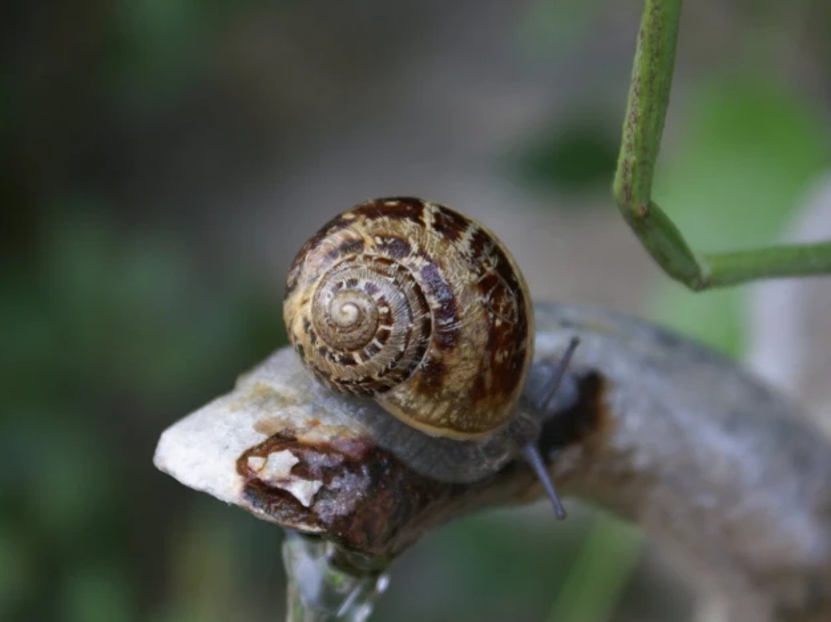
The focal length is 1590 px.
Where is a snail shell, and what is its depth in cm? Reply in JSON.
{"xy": [414, 315], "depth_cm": 18.6}
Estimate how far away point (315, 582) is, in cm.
18.3
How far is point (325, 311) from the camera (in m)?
0.187
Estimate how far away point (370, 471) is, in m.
0.164
